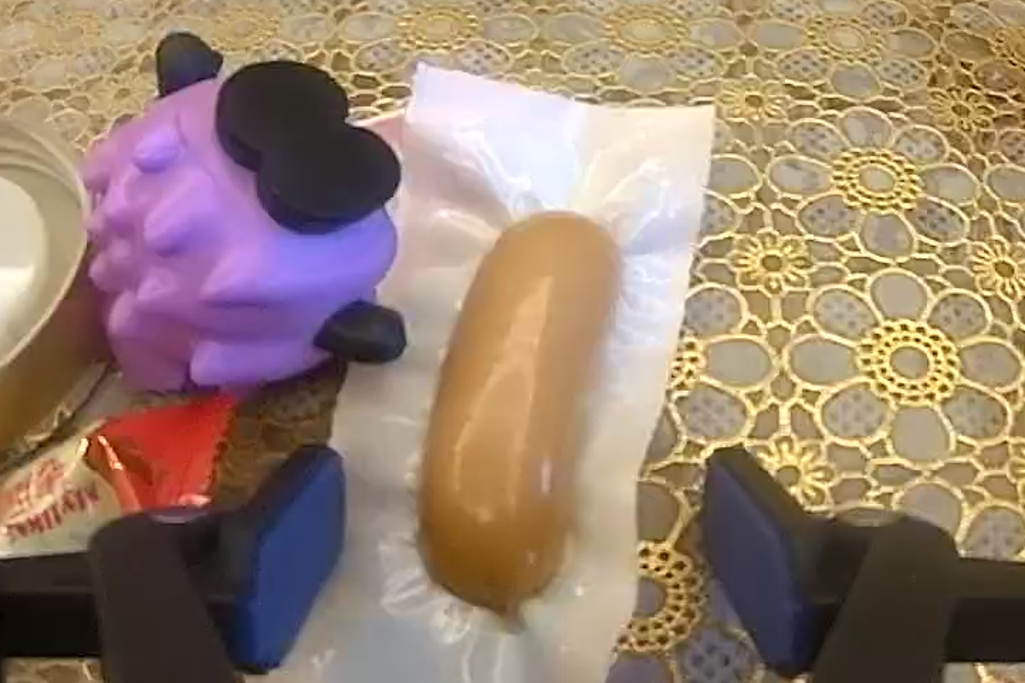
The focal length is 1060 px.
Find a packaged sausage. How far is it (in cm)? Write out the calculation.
Position in the image: (518, 406)
Opposite edges: (345, 376), (645, 455)
Size in the image = sqrt((645 - 345)^2 + (455 - 376)^2) = 310 px
Physical size: about 5.2 cm
Depth = focal length * physical size / size in the image = 1060 * 5.2 / 310 = 17.8 cm
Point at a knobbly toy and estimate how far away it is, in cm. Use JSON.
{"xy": [242, 250], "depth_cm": 15.6}
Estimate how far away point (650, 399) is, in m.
0.182
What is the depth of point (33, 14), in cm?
26.5
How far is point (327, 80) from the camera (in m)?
0.175
